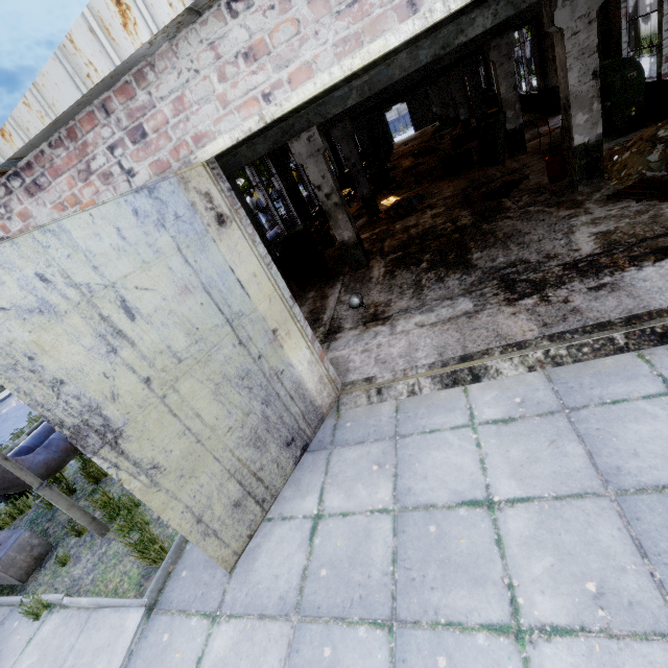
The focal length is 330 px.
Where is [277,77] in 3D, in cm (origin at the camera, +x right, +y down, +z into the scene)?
(-57, -257, 335)

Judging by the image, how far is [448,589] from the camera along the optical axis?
9.62ft

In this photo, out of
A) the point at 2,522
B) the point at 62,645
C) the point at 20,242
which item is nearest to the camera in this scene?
the point at 20,242

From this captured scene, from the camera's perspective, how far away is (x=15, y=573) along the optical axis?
529 centimetres

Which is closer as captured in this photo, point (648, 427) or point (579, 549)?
point (579, 549)

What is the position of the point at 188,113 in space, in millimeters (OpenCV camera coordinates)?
(-1596, -2420, 3662)

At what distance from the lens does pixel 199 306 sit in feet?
12.2

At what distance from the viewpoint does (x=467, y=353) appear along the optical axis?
16.9ft

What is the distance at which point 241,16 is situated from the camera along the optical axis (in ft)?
10.3

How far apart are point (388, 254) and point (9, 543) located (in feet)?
33.7

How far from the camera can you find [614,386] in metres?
3.79

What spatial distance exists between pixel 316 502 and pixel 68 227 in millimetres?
3922

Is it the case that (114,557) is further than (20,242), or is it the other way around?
(114,557)

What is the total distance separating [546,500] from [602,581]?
69 cm

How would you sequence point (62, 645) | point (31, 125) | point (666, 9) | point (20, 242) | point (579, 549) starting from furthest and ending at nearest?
point (666, 9) > point (62, 645) > point (31, 125) > point (579, 549) > point (20, 242)

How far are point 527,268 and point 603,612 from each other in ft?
17.5

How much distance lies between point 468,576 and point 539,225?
289 inches

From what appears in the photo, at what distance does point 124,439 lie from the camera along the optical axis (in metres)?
3.06

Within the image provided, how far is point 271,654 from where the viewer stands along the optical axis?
10.2 ft

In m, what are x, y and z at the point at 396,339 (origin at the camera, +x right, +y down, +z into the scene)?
(1.17, 0.11, 6.28)

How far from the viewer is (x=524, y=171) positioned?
36.4 feet

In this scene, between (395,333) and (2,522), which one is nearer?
(395,333)

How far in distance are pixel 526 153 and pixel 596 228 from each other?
27.1ft
